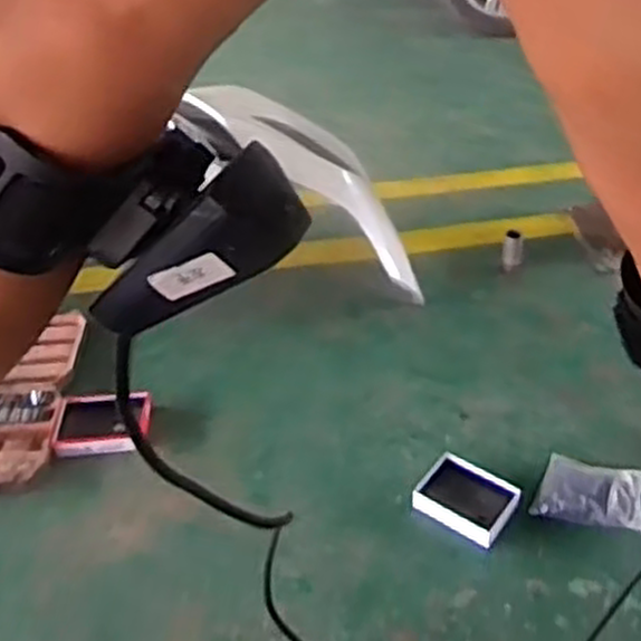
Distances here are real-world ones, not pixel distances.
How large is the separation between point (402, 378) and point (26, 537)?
88.7cm

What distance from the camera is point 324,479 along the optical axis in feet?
6.199

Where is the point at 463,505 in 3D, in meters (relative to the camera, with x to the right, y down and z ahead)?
(0.305, 0.386, 1.830)

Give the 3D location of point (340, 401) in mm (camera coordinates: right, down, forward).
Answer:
(51, 194, 2130)

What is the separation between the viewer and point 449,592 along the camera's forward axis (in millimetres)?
1706

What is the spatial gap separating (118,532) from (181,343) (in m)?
0.730

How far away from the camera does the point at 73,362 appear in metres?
2.214

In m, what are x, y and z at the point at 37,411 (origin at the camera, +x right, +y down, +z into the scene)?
(-0.639, 0.200, 2.085)

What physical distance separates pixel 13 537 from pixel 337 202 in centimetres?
113.0

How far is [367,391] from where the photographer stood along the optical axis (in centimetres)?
214.5

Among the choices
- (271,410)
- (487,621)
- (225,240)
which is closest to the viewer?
(225,240)

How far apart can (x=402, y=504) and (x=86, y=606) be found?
64.4cm

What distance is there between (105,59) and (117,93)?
0.012 metres

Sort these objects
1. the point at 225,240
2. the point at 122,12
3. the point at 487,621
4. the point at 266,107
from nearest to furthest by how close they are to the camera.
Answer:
the point at 122,12
the point at 225,240
the point at 487,621
the point at 266,107

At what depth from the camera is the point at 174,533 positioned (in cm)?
175.8

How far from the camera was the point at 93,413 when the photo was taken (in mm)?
2080

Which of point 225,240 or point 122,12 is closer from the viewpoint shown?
point 122,12

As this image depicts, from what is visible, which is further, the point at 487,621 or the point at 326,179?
the point at 326,179

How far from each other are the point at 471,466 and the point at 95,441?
0.833 meters

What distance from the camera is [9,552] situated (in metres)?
1.844

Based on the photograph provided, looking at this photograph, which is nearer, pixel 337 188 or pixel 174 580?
pixel 174 580

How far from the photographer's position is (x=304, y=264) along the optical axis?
236.8cm

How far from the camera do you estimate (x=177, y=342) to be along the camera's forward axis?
2455mm
